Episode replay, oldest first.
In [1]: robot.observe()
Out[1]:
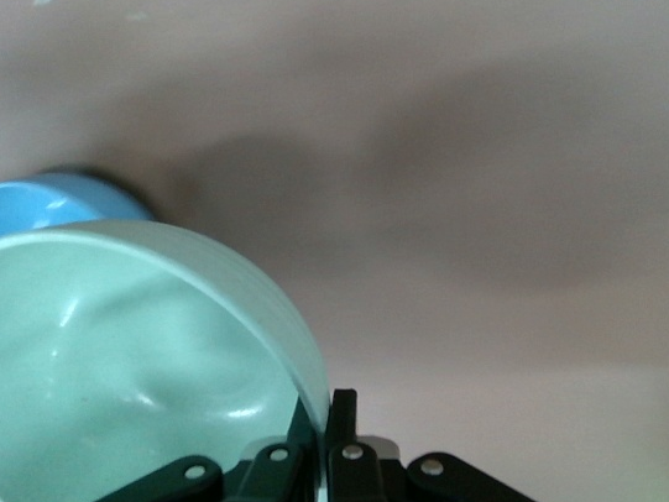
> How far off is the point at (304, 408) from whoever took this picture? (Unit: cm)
approximately 14.2 cm
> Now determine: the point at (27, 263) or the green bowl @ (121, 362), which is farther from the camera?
the green bowl @ (121, 362)
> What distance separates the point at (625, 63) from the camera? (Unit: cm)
approximately 20.9 cm
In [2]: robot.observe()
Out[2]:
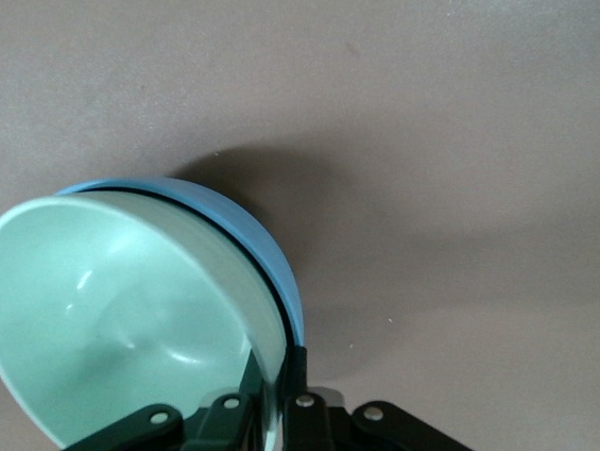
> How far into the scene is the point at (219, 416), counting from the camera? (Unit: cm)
approximately 11.2 cm
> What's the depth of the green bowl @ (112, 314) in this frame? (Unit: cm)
approximately 20.1 cm
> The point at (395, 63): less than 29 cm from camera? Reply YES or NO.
YES
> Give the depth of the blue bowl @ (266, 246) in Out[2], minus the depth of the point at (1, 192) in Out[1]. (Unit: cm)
-13.1 cm
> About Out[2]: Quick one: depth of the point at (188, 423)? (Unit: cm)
approximately 11.6 cm
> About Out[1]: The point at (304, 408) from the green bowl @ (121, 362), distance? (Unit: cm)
approximately 8.5 cm
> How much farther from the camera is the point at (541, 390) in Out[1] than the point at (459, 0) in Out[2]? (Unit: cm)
17.4 cm
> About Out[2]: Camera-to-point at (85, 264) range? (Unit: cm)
approximately 18.8 cm
